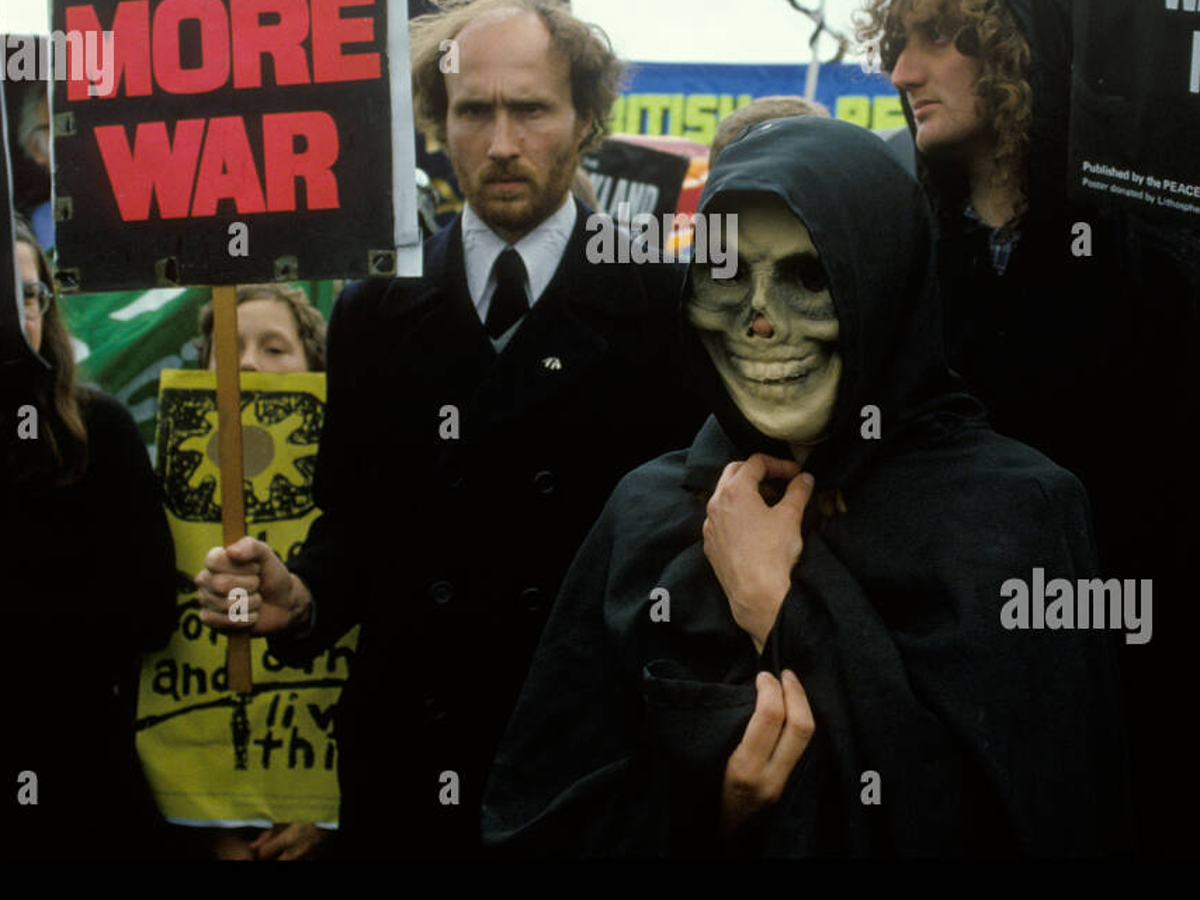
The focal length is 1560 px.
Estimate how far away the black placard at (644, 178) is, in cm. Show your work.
Edge pixels: (582, 165), (691, 165)
Real size ≈ 32.4 cm
Size in the image = 691 - 582 = 109 px
Distance from the camera = focal length * real size / size in the image = 1560 * 32.4 / 109 = 463.7 cm
